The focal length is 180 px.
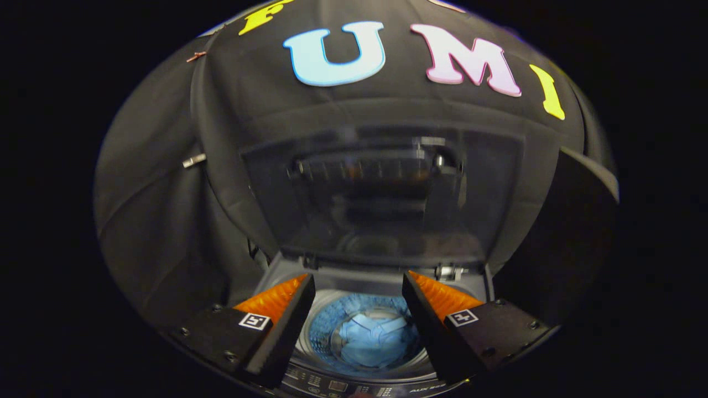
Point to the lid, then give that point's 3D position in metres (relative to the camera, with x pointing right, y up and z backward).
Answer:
[381,193], at (0.026, 0.017, -0.204)

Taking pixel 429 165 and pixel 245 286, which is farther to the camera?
pixel 245 286

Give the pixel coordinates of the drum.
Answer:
(321, 331)

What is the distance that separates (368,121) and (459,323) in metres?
0.520

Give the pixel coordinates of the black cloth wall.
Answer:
(155,221)

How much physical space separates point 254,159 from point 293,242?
0.170 m

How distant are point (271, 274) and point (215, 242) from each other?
671mm

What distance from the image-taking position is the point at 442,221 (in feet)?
0.685

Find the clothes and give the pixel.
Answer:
(368,337)

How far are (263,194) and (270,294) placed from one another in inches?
7.54

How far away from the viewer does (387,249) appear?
25.3cm

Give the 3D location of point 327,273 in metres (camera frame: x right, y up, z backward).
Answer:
(-0.053, -0.129, -0.280)

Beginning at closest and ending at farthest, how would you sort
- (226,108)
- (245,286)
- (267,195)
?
1. (267,195)
2. (226,108)
3. (245,286)

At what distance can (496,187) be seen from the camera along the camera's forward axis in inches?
6.61

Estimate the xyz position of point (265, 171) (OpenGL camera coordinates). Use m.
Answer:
(-0.127, 0.055, -0.222)

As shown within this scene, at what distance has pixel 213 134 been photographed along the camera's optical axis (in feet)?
1.547

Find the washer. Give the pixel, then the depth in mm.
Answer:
(276, 270), 286 mm

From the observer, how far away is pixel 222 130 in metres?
0.481

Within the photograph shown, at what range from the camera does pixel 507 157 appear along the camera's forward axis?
0.145m

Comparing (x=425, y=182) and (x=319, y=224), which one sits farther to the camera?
(x=319, y=224)

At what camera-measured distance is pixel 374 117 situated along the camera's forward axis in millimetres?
445

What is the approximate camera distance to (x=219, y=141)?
1.640ft
